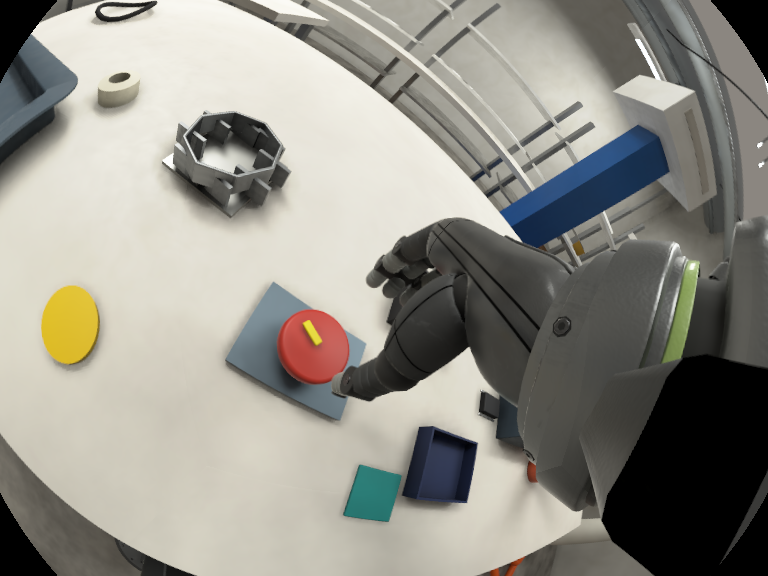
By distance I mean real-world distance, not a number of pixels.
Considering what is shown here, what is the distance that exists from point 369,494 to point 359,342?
0.167m

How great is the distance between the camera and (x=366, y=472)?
0.724 feet

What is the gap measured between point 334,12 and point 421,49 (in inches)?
88.54

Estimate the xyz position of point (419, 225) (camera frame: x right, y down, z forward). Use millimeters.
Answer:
(65, -114, 468)

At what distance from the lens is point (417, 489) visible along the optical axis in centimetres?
22.5

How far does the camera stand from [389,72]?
1.968m

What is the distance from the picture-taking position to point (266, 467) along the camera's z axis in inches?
6.76

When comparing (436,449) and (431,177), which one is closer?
(436,449)

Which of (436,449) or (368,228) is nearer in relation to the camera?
(436,449)

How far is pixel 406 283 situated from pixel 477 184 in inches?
171.45

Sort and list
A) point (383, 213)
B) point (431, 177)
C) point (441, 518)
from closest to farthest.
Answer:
1. point (441, 518)
2. point (383, 213)
3. point (431, 177)

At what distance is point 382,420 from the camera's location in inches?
10.39

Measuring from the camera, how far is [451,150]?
3.846 meters

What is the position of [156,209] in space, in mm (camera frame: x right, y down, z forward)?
(-230, -79, 186)

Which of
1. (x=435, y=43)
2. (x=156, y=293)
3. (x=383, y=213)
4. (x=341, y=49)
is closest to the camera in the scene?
(x=156, y=293)

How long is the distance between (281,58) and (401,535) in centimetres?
92.3

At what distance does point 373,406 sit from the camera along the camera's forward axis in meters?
0.265

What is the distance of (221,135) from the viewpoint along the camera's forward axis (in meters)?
0.247

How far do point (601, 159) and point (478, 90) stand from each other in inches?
115.27

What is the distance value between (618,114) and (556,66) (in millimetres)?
1314

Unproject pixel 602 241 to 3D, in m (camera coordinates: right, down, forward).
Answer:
(4.555, -0.969, 4.080)

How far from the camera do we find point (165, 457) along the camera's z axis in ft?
0.400

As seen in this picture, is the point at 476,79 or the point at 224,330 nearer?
the point at 224,330
